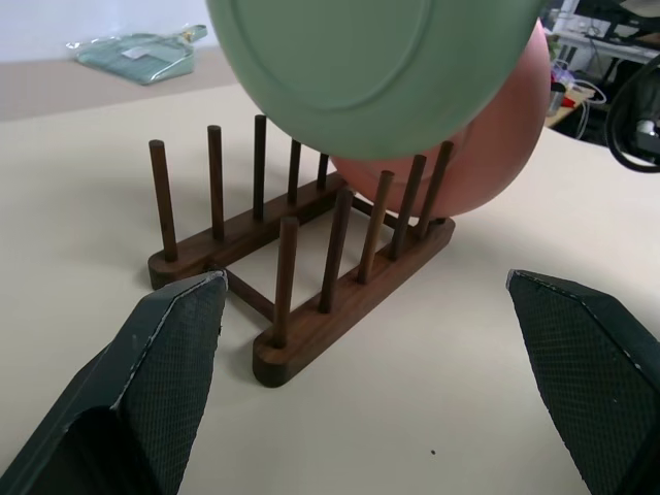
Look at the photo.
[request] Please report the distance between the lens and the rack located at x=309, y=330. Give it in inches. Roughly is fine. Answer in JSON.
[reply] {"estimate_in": 9}
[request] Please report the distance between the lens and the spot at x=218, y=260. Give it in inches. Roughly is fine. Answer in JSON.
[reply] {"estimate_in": 11}
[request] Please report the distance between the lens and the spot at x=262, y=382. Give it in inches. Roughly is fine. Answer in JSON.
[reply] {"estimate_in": 8}
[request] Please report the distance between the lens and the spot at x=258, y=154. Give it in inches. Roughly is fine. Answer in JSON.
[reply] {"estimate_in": 11}
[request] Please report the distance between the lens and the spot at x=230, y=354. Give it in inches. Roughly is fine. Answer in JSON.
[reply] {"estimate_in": 9}
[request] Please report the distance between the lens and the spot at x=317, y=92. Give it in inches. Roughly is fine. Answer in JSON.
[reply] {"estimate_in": 9}
